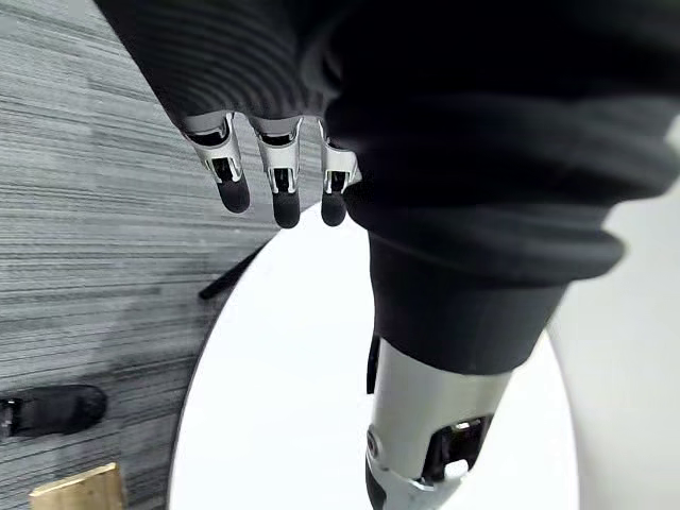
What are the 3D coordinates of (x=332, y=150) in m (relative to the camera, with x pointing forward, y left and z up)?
(0.142, 0.007, 0.051)

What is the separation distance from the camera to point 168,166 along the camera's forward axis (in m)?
0.691

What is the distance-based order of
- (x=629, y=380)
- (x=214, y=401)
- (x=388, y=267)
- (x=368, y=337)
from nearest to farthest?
(x=388, y=267)
(x=214, y=401)
(x=368, y=337)
(x=629, y=380)

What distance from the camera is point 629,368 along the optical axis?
616 mm

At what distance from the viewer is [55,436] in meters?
0.480

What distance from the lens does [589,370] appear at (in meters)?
0.668

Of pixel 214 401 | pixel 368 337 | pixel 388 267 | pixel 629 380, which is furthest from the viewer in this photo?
pixel 629 380

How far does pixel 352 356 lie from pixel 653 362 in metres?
0.620

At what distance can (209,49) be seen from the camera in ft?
0.201

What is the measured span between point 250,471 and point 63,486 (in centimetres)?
42.8

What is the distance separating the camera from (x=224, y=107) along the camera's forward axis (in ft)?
0.293

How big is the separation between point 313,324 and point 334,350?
4.0cm

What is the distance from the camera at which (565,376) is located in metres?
0.702

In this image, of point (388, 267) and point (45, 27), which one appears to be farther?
point (45, 27)

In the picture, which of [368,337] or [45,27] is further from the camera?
[45,27]

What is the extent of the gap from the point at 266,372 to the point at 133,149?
0.611 meters

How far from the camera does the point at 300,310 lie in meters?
0.352

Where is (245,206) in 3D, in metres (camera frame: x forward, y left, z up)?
(0.188, 0.060, 0.034)

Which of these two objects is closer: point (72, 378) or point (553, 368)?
point (72, 378)

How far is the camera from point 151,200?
650 mm

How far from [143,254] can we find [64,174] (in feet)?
0.638

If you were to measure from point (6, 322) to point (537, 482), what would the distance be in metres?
0.902

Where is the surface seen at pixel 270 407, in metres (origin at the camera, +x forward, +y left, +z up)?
(0.303, 0.073, -0.137)
